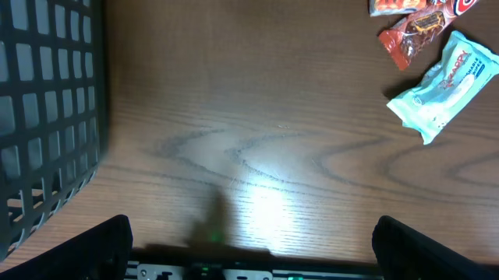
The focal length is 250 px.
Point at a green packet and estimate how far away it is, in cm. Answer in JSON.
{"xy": [429, 105], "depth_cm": 29.7}
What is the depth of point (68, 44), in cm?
23.5
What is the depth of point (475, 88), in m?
0.290
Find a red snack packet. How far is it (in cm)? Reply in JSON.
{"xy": [411, 34], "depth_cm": 29.3}
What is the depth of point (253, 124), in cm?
33.9
